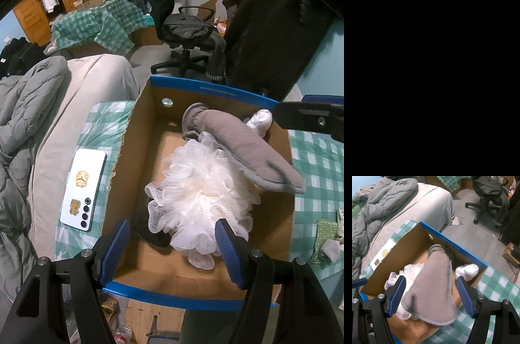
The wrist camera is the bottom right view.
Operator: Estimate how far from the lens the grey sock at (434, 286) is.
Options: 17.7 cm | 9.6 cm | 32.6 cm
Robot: 17.7 cm
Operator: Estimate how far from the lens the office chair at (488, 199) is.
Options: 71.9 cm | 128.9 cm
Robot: 71.9 cm
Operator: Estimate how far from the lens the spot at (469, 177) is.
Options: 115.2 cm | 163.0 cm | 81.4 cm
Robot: 115.2 cm
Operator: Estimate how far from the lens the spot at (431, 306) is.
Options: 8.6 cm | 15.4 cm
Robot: 15.4 cm
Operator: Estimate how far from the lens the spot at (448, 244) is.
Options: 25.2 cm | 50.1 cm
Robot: 25.2 cm
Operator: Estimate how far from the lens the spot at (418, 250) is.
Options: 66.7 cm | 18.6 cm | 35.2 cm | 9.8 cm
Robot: 35.2 cm
